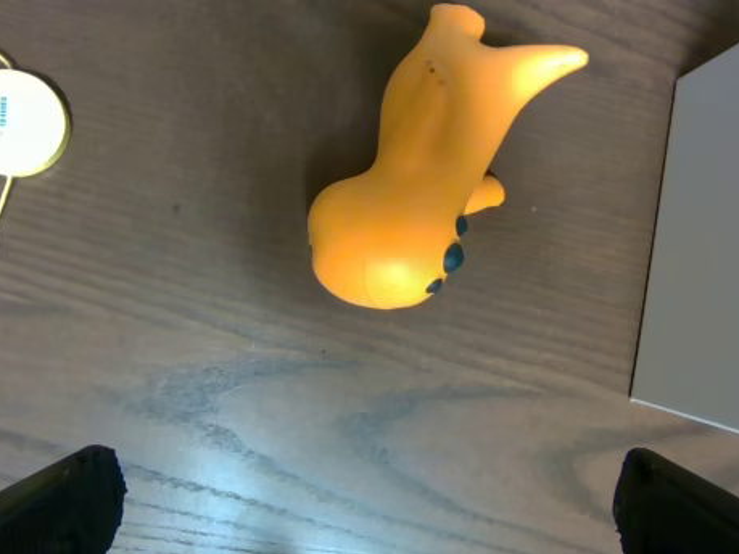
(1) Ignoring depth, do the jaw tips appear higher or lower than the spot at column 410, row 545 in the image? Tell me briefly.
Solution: The jaw tips are higher in the image.
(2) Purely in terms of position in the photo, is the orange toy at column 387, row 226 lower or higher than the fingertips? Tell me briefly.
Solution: In the photo, the orange toy at column 387, row 226 appears higher than the fingertips.
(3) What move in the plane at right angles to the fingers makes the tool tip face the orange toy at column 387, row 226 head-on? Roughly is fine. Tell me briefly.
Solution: 0.01 metres right and 0.00 metres up, then it's aligned.
